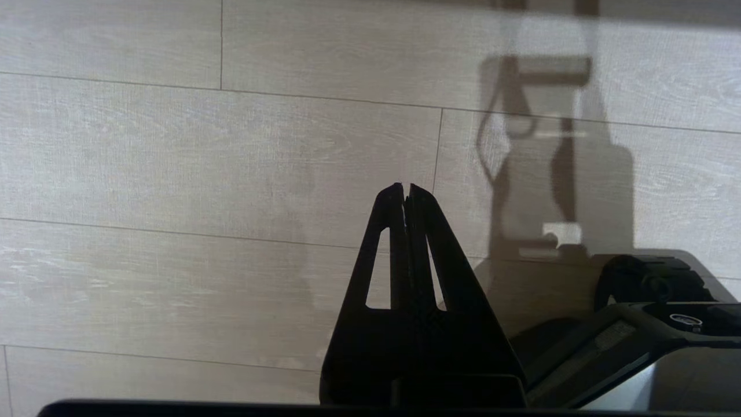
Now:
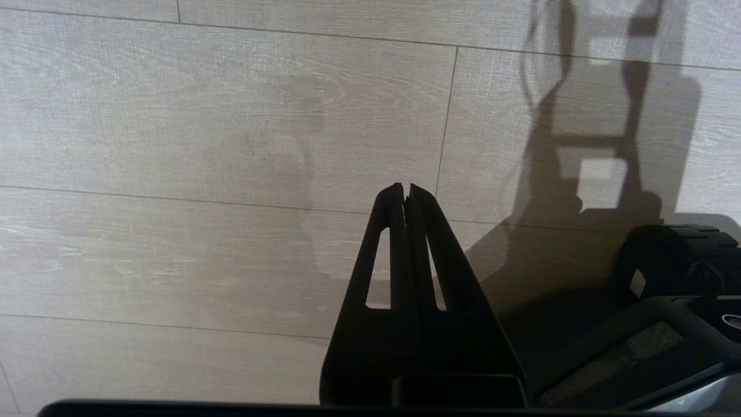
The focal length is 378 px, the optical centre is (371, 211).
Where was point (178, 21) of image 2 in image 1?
[220, 88]
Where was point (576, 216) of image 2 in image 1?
[554, 251]
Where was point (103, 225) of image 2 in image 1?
[132, 258]
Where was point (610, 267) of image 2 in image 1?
[590, 300]
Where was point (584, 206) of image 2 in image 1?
[560, 242]
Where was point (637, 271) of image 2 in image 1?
[610, 296]
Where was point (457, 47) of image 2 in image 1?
[442, 109]
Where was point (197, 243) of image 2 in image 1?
[215, 276]
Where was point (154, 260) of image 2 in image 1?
[174, 292]
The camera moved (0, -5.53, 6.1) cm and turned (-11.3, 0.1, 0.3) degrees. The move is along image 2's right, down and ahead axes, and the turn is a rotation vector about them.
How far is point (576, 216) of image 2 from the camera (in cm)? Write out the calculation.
In image 1: (554, 251)
Lens distortion: small
Corrected for the turn = (554, 251) rotated by (11.3, -0.1, -0.3) degrees = (553, 175)
Parallax in y = 175 - 216 = -41 px
Pixels from centre = 175 - 211 = -36 px
Depth = (focal length * move down - pixels from centre * move ahead) / parallax = (378 * (-5.53) - (-36) * 6.1) / (-41) = (-2090.34 - (-219.6)) / (-41) = -1870.74 / (-41) = 45.6 cm
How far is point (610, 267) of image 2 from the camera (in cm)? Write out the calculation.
In image 1: (590, 300)
Lens distortion: small
Corrected for the turn = (590, 300) rotated by (11.3, -0.1, -0.3) degrees = (584, 223)
Parallax in y = 223 - 267 = -44 px
Pixels from centre = 223 - 211 = 12 px
Depth = (focal length * move down - pixels from centre * move ahead) / parallax = (378 * (-5.53) - 12 * 6.1) / (-44) = (-2090.34 - 73.2) / (-44) = -2163.54 / (-44) = 49.2 cm
